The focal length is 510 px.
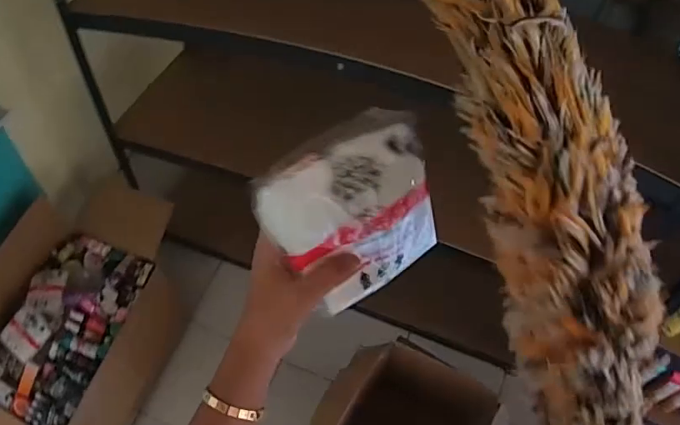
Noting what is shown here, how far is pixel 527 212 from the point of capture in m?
0.305

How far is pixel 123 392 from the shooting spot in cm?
114.1

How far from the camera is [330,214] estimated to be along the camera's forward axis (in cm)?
34.3

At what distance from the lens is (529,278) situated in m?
0.298

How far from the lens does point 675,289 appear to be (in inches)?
31.98

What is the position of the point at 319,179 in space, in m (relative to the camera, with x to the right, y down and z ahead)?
(-0.013, -0.021, 0.331)

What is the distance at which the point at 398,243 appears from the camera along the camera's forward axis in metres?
0.389

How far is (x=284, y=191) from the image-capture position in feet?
1.072

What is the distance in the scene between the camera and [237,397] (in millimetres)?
351

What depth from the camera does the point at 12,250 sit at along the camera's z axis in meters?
1.215

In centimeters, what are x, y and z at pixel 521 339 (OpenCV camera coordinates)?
(12.4, 8.3, 32.5)
